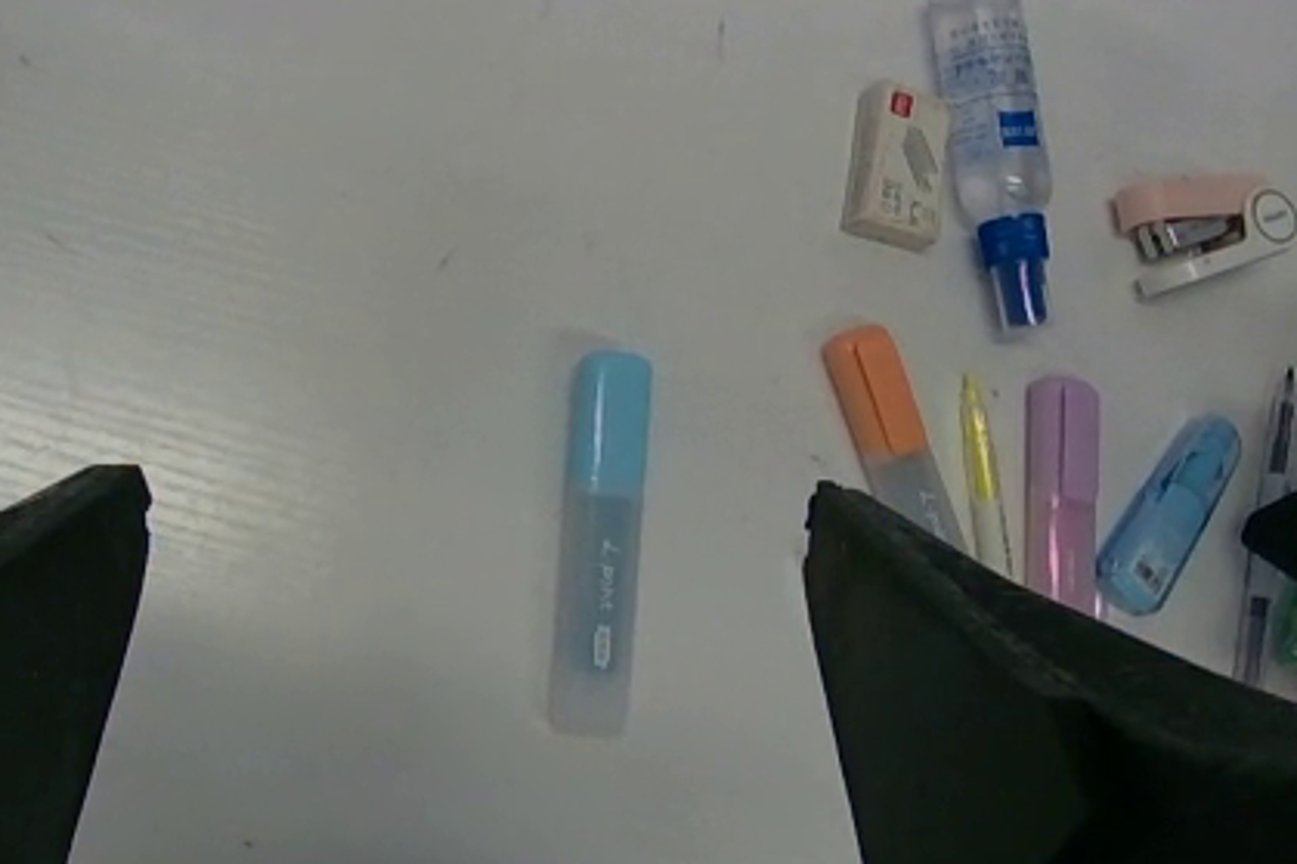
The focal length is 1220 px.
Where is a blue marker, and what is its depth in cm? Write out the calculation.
Pixel: (617, 379)
Opposite edges: (586, 735), (614, 352)
Size in the image = sqrt((614 - 586)**2 + (735 - 352)**2) = 384 px
Real size ~ 11.7 cm
Distance = focal length * real size / size in the image = 1220 * 11.7 / 384 = 37.2 cm
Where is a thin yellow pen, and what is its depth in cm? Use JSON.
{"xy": [982, 456], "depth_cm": 42.4}
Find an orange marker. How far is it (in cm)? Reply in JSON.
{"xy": [865, 363], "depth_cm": 40.5}
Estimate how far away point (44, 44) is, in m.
0.367
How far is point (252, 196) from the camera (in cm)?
37.6
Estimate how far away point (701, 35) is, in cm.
42.8
